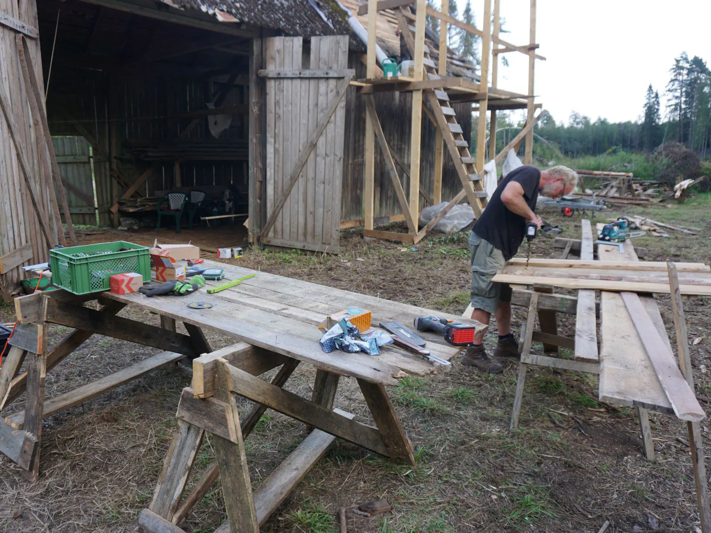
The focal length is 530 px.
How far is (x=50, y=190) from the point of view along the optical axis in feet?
21.0

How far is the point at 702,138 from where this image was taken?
30.7 m

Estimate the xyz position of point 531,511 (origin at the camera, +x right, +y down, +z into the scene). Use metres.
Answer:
(0.96, 1.34, 2.94)

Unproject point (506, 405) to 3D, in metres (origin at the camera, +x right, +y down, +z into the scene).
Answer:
(1.17, 1.08, 4.16)

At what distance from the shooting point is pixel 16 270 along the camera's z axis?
594 cm

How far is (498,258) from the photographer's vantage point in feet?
15.1

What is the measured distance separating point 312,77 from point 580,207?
28.6 feet

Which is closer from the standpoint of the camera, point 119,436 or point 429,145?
point 119,436

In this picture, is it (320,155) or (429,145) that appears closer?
(320,155)

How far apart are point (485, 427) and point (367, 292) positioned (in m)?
3.28

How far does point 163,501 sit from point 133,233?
9.93 metres

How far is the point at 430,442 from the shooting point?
3.64 metres

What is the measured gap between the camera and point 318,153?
8491 mm

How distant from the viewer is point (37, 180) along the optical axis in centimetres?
621

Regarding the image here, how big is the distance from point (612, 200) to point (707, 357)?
48.1 ft

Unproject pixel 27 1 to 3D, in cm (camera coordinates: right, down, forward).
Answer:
(-369, -298, 594)

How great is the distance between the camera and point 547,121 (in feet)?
150

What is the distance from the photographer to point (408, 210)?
9.75m

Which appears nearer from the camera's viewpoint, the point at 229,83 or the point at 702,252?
the point at 702,252

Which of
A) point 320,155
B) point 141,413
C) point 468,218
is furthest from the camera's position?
point 468,218

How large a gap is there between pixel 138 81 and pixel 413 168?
6.97 meters

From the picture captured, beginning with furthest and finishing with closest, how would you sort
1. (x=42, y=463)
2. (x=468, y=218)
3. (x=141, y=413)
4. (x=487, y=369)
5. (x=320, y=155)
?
(x=468, y=218), (x=320, y=155), (x=487, y=369), (x=141, y=413), (x=42, y=463)

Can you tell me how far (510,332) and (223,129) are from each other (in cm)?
1009
